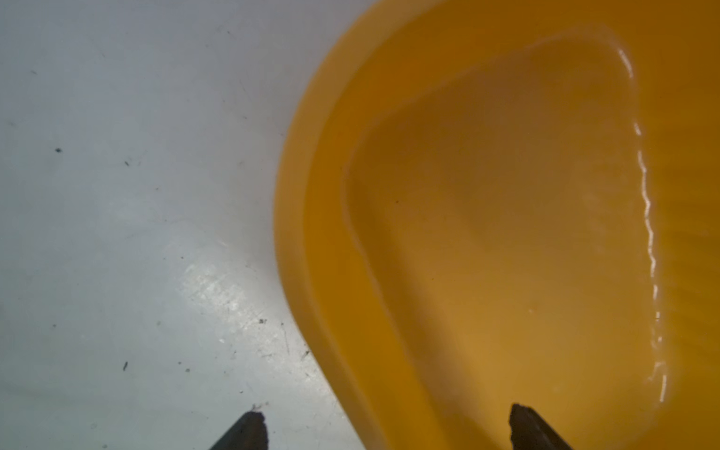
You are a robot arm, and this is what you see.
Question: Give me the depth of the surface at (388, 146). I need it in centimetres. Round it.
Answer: 13

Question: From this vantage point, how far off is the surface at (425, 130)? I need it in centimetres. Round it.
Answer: 13

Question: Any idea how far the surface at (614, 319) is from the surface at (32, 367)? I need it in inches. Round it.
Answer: 10

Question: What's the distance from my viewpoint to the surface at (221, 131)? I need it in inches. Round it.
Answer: 5

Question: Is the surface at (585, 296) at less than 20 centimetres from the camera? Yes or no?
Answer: yes

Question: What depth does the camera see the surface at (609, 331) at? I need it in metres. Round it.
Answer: 0.16

